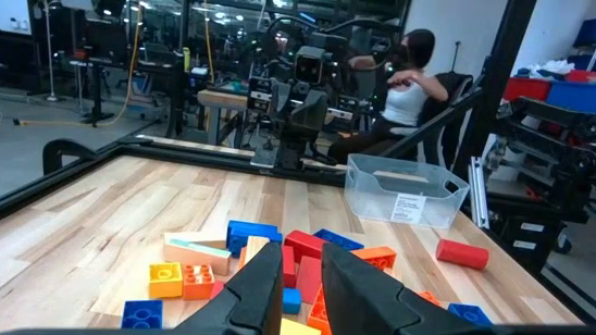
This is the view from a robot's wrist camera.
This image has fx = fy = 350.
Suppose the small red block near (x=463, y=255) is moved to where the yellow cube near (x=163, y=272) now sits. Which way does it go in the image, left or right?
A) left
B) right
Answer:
A)
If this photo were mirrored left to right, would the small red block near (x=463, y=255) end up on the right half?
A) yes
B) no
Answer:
B)
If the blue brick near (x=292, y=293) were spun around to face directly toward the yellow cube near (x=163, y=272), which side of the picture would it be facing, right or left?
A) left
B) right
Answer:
A)
